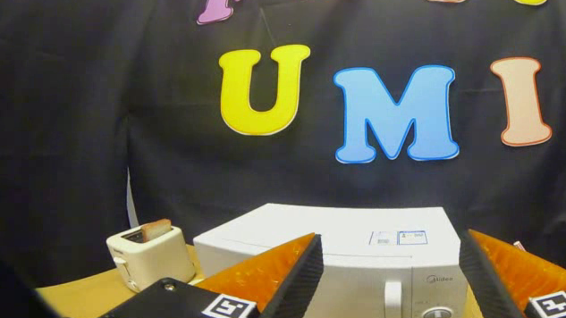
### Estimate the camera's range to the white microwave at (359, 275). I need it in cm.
32.1

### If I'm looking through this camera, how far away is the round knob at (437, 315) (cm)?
29.3

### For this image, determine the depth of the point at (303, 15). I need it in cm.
83.2

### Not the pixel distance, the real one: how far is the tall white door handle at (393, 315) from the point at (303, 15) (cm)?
91.9

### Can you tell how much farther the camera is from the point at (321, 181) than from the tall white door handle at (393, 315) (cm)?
49.2

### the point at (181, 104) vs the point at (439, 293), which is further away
point at (181, 104)

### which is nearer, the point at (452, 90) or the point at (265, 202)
point at (452, 90)

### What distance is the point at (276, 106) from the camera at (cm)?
85.2

